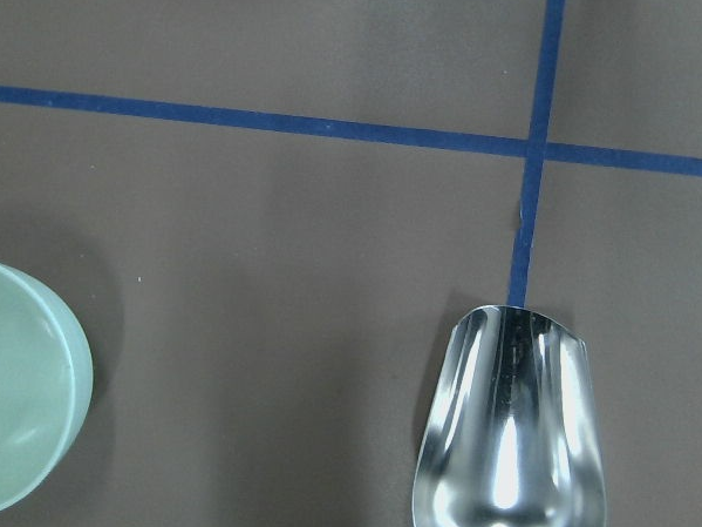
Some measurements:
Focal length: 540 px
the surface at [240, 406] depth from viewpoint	32 cm
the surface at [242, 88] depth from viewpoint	32 cm
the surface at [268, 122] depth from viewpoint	32 cm
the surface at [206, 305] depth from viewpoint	32 cm
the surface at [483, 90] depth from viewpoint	31 cm
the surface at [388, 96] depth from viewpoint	31 cm
